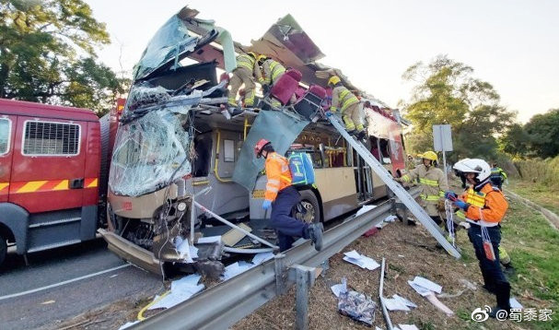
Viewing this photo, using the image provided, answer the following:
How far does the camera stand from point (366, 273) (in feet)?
12.1

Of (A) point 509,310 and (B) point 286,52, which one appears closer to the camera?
(A) point 509,310

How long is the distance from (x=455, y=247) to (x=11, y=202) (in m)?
6.67

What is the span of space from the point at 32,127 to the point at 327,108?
4903 millimetres

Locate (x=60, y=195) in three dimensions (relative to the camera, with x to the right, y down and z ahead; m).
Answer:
(-3.43, 0.48, 4.68)

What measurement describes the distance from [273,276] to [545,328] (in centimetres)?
295

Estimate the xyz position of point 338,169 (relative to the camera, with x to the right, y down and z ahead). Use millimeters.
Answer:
(1179, 83, 5984)

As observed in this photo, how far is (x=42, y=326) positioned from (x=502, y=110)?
3768 cm

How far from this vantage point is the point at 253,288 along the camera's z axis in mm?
2090

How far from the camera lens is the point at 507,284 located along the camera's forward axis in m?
3.23

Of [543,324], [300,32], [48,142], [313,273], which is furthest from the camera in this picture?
[300,32]

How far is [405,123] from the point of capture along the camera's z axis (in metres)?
12.3

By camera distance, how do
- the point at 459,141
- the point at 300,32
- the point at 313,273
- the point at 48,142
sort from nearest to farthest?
1. the point at 313,273
2. the point at 48,142
3. the point at 300,32
4. the point at 459,141

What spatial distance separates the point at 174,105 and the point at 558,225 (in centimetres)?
1001

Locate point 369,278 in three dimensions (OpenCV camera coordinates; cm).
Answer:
(108, 136, 357)

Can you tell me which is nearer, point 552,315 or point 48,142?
point 552,315

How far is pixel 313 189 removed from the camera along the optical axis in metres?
4.99

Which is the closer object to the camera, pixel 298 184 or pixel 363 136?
pixel 298 184

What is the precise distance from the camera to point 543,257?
16.6 feet

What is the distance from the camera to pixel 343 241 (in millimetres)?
3598

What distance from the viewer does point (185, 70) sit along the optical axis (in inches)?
197

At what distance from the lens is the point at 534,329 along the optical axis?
9.98 ft

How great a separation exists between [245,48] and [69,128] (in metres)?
3.36
